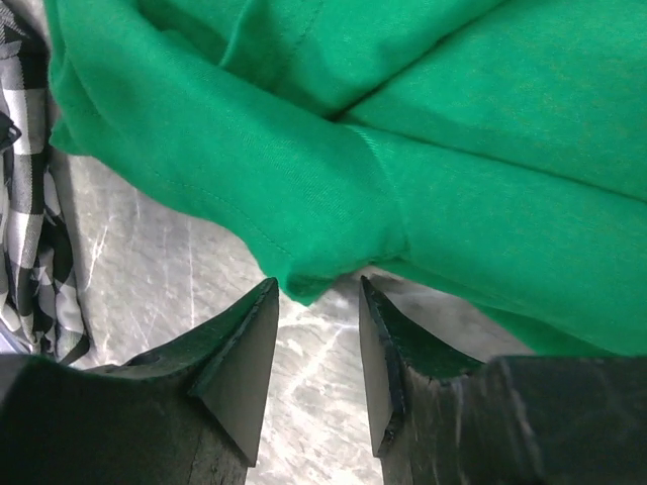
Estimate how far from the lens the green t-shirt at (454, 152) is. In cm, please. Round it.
Approximately 11 cm
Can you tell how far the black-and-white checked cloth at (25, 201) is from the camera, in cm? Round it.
Approximately 25 cm
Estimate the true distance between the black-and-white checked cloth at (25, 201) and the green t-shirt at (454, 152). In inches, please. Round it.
Approximately 11 in
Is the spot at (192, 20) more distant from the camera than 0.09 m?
Yes
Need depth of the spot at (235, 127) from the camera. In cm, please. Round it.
Approximately 12 cm
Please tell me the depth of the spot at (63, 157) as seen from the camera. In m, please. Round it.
Approximately 0.26 m
